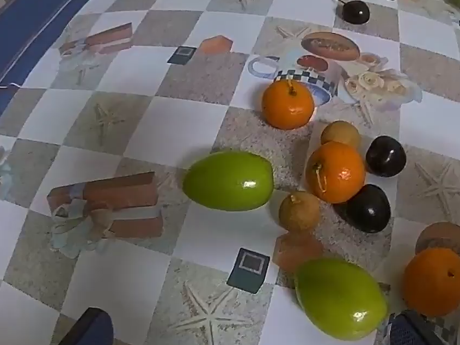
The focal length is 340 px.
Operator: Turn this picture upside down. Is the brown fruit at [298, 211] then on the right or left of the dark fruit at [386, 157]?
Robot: right
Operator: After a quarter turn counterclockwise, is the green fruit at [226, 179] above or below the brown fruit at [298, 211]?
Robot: below
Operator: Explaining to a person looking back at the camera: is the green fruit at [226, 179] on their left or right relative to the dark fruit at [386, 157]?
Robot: right
